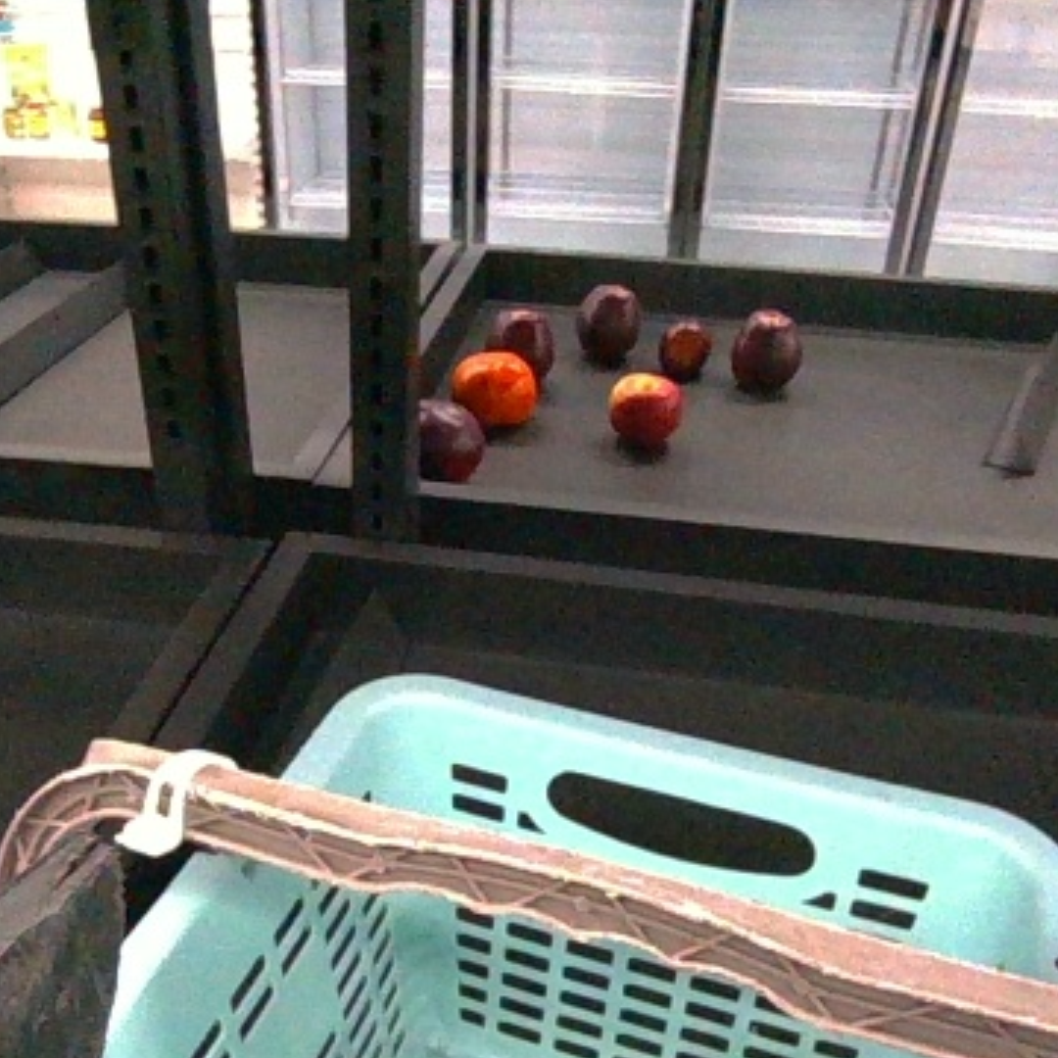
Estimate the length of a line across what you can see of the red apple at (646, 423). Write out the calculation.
Actual span ≈ 7.6 cm
Edge pixels: (646, 374), (646, 451)
Apparent span = 451 − 374 = 77 px
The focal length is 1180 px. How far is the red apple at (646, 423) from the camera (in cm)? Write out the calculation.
Distance from the camera = focal length × actual span / apparent span = 1180 × 7.6 / 77 = 116.5 cm
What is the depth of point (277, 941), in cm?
42.6
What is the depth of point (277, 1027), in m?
0.431
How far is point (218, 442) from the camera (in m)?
0.861
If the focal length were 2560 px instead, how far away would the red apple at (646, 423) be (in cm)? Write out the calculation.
Distance from the camera = focal length × actual span / apparent span = 2560 × 7.6 / 77 = 252.7 cm
